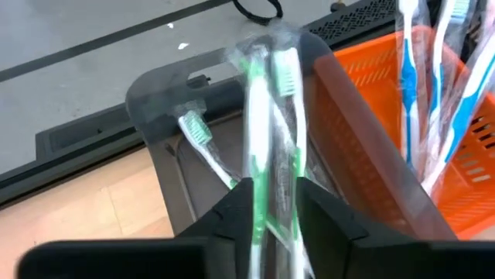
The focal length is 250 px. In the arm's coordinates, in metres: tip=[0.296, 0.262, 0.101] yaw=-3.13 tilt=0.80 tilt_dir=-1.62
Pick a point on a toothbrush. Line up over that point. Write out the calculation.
Toothbrush: at (482, 72)
Where the gripper would land: (260, 211)
Gap right in the image: about 0.161 m
Gap up in the image: about 0.093 m
Image right, in the arm's axes = (cos(yaw), sin(yaw)) = (cos(-3.13), sin(-3.13)) = (-1.000, -0.012)
Image up, in the arm's axes = (-sin(yaw), cos(yaw)) = (0.012, -1.000)
Move = gap right * image right + gap up * image up = 0.161 * (-1.000, -0.012) + 0.093 * (0.012, -1.000) = (-0.160, -0.095) m
Goal = tip + move = (0.296, 0.262) + (-0.160, -0.095) = (0.136, 0.167) m
Length of the move = sqrt((-0.160)^2 + (-0.095)^2) = 0.186 m
Already lined up (within 0.02 m)? 0.186 >= 0.02, so no
